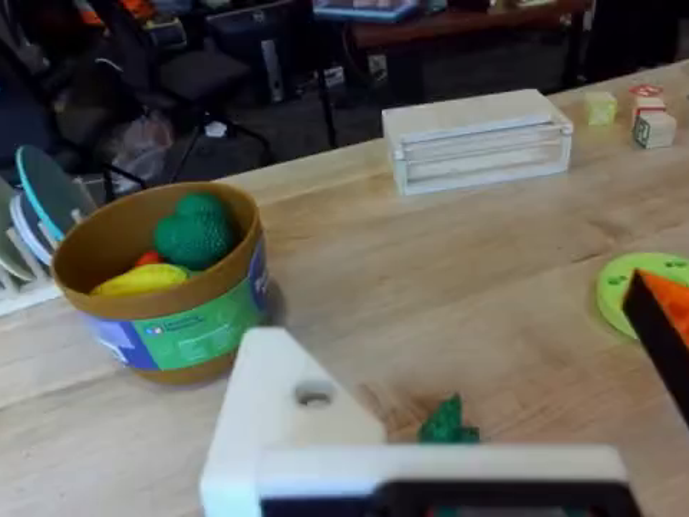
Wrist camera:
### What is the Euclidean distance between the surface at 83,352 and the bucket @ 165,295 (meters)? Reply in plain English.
roughly 0.160 m

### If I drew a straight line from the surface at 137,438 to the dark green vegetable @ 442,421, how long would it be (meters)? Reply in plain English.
0.207 m

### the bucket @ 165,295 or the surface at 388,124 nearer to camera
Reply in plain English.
The nearer one is the bucket @ 165,295.

